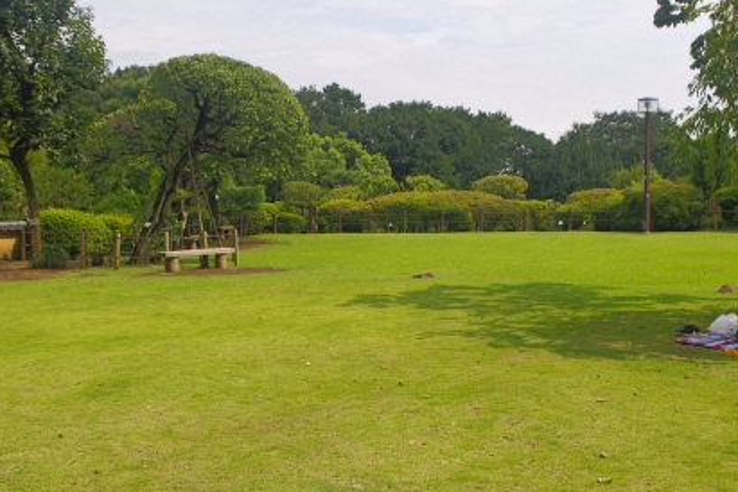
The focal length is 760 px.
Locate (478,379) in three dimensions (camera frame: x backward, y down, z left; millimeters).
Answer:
(-7311, 1310, -1072)

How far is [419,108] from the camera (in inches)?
3097

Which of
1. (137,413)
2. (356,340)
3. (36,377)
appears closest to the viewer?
(137,413)

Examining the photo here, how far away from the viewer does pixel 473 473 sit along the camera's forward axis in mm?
4717

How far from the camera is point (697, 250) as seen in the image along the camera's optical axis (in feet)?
80.2

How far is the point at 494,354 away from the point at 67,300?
9.08 m

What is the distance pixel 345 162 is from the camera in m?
62.1

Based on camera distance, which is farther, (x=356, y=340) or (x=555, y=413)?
(x=356, y=340)

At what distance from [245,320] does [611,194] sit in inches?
1723

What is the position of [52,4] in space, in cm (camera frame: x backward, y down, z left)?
(-2177, -657, 859)

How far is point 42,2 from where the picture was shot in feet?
70.9

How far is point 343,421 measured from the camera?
6.02 metres

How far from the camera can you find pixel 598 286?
15437 mm

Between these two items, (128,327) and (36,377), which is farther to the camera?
(128,327)

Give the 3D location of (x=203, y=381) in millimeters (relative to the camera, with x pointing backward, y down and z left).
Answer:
(-7571, 1342, 1621)

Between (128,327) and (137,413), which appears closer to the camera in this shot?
(137,413)

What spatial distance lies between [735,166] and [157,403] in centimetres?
903

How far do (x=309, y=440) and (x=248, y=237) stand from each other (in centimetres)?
3331

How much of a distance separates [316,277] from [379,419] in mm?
12412

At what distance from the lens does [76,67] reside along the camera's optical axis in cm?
2223

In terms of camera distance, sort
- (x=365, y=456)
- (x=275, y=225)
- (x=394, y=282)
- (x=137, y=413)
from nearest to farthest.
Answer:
1. (x=365, y=456)
2. (x=137, y=413)
3. (x=394, y=282)
4. (x=275, y=225)

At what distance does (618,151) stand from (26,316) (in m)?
67.4

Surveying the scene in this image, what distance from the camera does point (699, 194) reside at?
4444 centimetres
